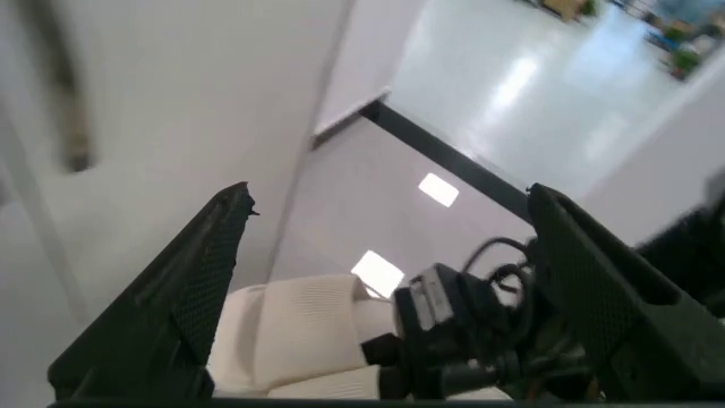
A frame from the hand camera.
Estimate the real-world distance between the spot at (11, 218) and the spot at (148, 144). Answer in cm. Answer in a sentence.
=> The segment joining the spot at (11, 218) and the spot at (148, 144) has a length of 7.4 cm.
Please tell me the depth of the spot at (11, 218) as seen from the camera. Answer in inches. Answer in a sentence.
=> The spot at (11, 218) is at a depth of 6.0 in.
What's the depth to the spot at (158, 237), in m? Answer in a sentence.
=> From where the picture was taken, the spot at (158, 237) is about 0.248 m away.
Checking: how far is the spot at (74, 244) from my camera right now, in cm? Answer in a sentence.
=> Relative to the camera, the spot at (74, 244) sits at a depth of 18.7 cm.
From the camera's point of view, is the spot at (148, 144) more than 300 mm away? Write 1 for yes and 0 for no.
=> 0
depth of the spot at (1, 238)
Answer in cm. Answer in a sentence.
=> Seen from the camera, the spot at (1, 238) lies at a depth of 15.3 cm.
